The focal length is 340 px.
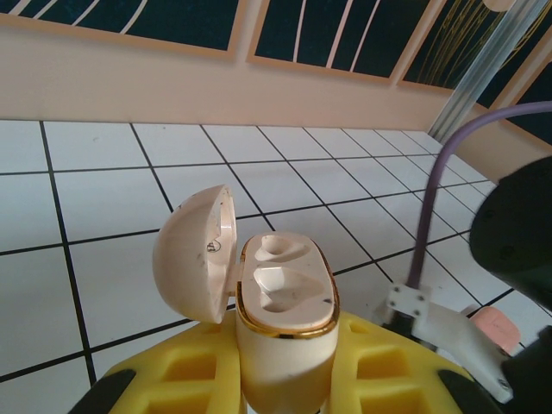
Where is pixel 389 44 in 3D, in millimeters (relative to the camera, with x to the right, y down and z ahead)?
(203, -290, 596)

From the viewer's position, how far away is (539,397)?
0.16 m

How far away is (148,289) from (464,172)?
69.5cm

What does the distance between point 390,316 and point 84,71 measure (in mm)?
406

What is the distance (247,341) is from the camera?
66 mm

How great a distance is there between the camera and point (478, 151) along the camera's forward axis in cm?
81.0

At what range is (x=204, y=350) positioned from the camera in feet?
0.23

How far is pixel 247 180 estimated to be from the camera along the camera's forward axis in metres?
0.44

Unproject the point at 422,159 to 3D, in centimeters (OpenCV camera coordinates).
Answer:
(30.4, -10.2, 69.8)

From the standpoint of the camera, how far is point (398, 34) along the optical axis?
591 mm

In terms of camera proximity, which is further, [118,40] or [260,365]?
[118,40]

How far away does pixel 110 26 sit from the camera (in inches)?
14.57

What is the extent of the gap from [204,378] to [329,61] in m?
0.57

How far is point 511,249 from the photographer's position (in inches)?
5.39

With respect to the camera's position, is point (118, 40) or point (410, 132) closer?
point (118, 40)

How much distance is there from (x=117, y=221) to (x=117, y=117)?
0.19 meters

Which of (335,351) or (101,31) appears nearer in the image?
(335,351)

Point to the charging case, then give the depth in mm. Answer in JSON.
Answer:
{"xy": [285, 293], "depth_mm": 79}
